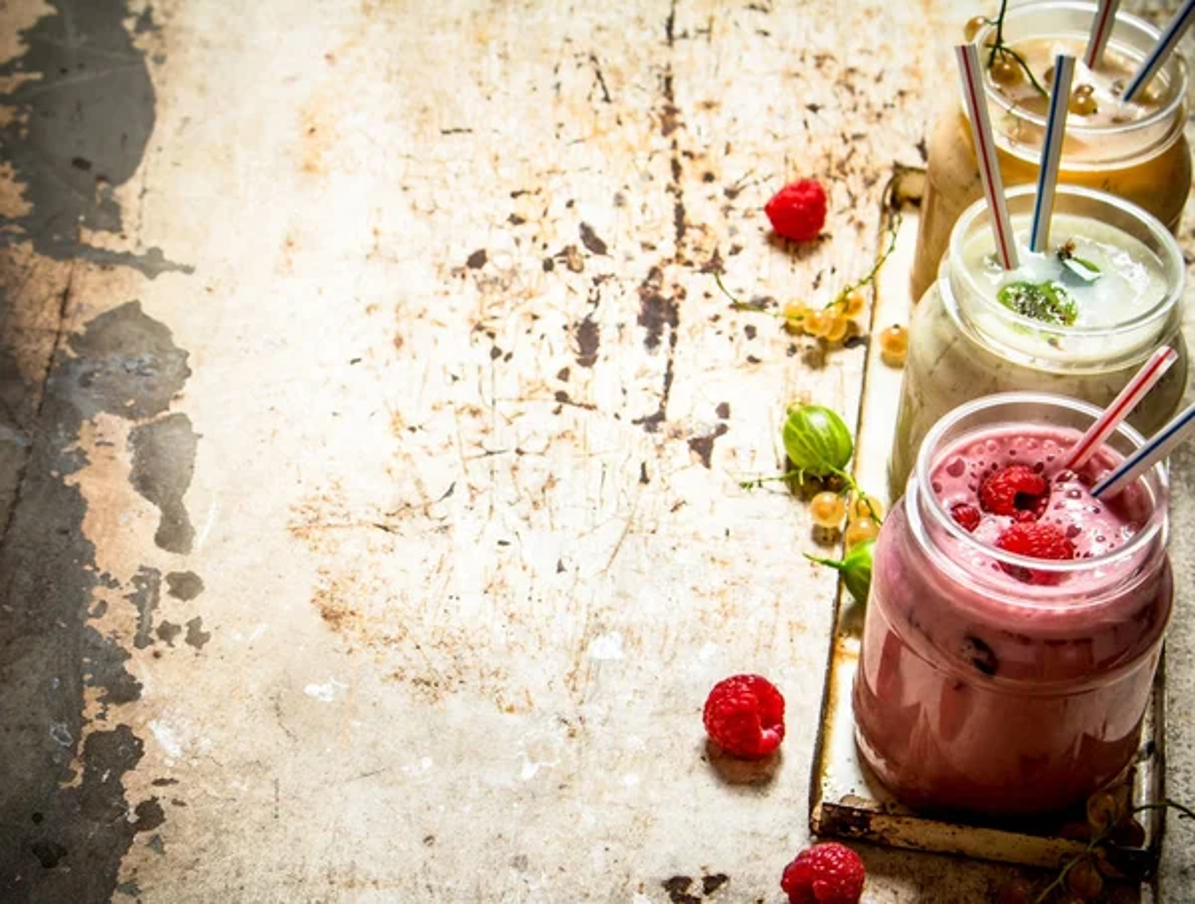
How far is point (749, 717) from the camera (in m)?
0.853
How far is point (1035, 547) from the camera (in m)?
0.787
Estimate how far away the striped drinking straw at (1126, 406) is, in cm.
78.6
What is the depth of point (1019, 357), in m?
0.852
